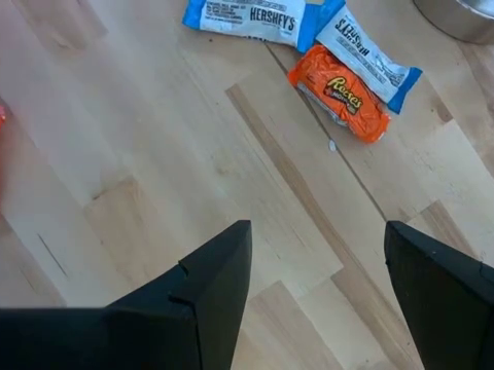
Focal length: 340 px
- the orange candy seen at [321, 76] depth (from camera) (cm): 22.8
